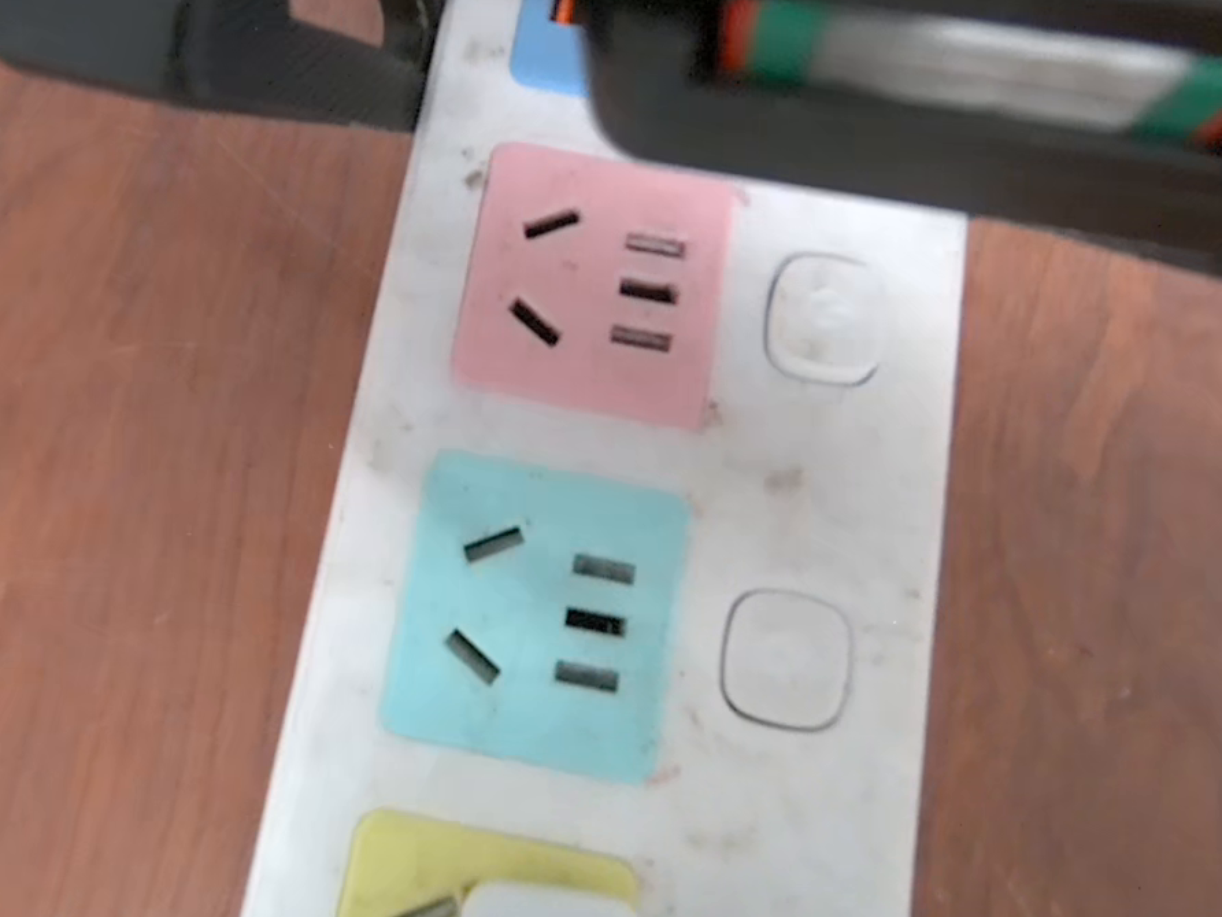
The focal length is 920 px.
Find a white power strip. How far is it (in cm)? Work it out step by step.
Location: (770, 820)
Edges: (321, 563), (926, 690)
Size in pixels = sqrt((926 - 321)**2 + (690 - 563)**2) = 618 px
Physical size ~ 7.4 cm
Depth = focal length * physical size / size in pixels = 920 * 7.4 / 618 = 11.0 cm
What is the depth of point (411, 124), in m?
0.127
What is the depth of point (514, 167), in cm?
12.1
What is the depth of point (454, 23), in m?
0.123
